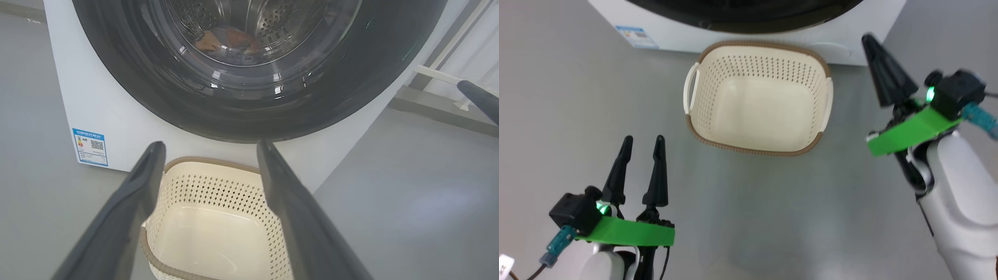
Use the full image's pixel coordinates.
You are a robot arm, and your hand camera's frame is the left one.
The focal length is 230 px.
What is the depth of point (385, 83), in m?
0.329
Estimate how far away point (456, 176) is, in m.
0.871
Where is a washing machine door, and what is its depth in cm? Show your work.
Position in the image: (104, 59)
Endpoints: (90, 42), (424, 42)
Span in the image = 424 - 90 = 334 px
True span ≈ 45.0 cm
Distance from the camera = focal length × true span / span in the image = 230 × 45.0 / 334 = 31.0 cm
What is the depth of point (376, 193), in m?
0.689
